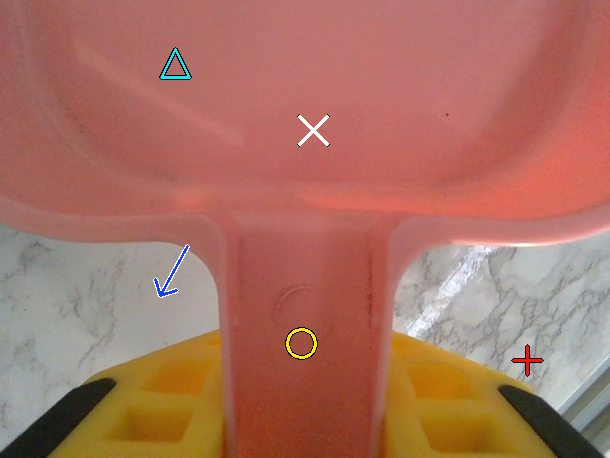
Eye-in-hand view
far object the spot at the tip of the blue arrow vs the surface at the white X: the spot at the tip of the blue arrow
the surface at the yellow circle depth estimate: 5.6 centimeters
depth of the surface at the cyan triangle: 8.9 centimeters
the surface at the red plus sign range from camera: 21.6 centimeters
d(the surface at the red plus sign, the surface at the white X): 20.6 centimeters
